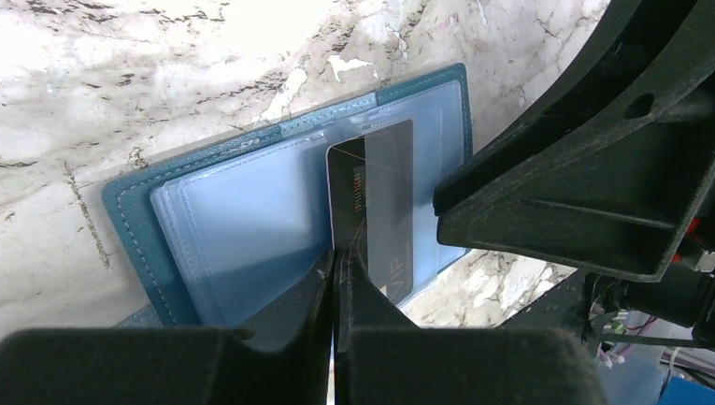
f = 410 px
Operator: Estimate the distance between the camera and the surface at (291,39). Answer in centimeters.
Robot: 13.8 centimetres
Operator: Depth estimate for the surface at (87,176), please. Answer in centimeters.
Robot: 11.0 centimetres
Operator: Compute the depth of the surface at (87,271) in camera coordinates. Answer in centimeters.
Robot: 11.5 centimetres
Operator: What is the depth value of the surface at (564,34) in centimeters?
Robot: 25.1 centimetres
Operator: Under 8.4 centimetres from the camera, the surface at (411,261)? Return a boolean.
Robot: false
